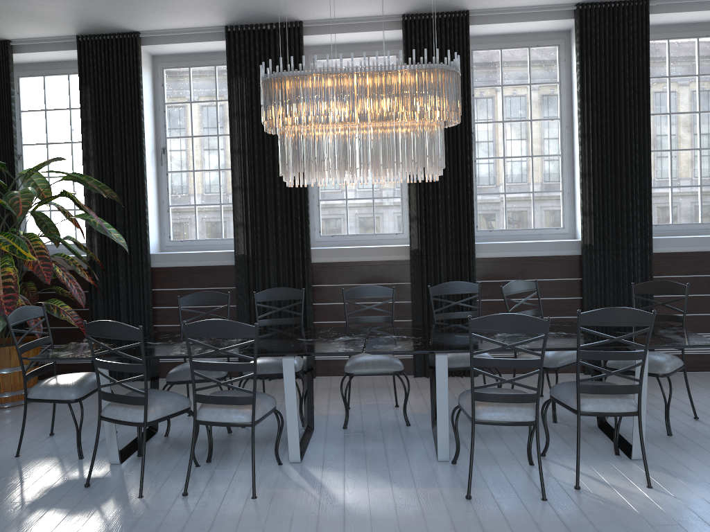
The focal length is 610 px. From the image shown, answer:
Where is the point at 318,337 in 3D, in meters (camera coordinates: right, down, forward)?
(-0.24, 0.63, 4.00)

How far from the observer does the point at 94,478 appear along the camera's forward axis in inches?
141

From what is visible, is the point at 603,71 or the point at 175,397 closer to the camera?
the point at 175,397

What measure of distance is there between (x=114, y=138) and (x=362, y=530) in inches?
174

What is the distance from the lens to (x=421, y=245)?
5627mm

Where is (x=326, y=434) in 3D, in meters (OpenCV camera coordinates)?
(-0.19, 1.32, 4.19)

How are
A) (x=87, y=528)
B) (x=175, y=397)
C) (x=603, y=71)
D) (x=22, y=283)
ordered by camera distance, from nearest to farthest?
(x=87, y=528) → (x=175, y=397) → (x=603, y=71) → (x=22, y=283)

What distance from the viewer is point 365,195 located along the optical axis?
6.07m

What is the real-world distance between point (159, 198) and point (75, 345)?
248 centimetres

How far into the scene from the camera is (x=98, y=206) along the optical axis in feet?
19.2

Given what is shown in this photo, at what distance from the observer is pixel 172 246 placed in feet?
20.5

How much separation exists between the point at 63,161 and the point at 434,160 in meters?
4.33

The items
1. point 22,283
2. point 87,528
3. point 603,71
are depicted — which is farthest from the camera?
point 22,283

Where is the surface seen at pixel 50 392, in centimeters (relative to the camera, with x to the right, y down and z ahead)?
(-194, 96, 392)

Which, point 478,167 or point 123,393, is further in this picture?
point 478,167

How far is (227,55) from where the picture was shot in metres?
5.68

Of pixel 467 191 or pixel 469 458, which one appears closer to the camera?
pixel 469 458

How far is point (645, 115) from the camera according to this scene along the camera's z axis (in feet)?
17.7

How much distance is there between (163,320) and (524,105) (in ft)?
13.3

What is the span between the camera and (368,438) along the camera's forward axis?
408 centimetres

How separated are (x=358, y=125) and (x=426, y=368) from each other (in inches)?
107

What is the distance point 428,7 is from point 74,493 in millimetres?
4547

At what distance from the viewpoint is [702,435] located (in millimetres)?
3930
